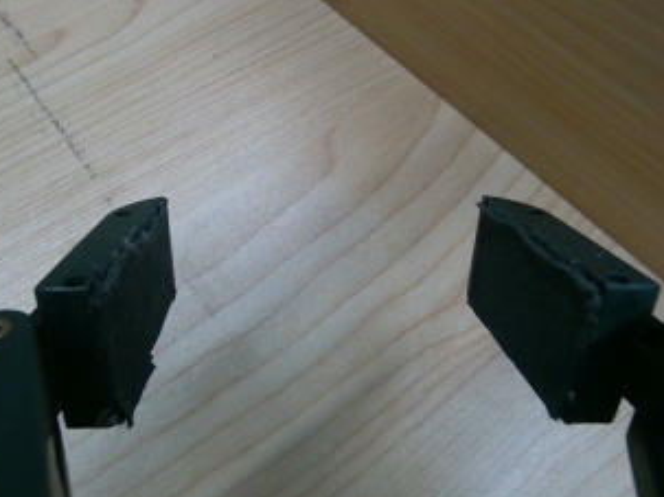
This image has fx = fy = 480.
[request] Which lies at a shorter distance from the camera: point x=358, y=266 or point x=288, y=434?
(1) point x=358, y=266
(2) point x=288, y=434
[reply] (2) point x=288, y=434
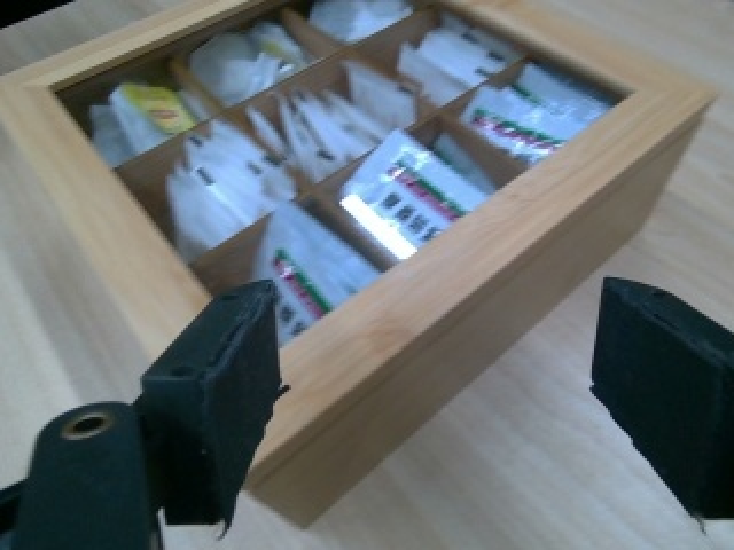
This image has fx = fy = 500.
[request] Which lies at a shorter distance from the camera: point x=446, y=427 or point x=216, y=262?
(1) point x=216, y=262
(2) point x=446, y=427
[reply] (1) point x=216, y=262
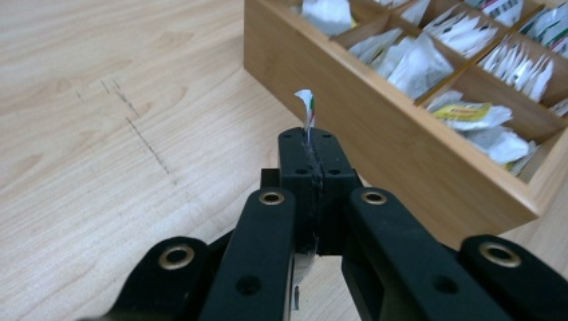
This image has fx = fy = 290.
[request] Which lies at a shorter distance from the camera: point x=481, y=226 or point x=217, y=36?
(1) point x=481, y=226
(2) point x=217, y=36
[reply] (1) point x=481, y=226
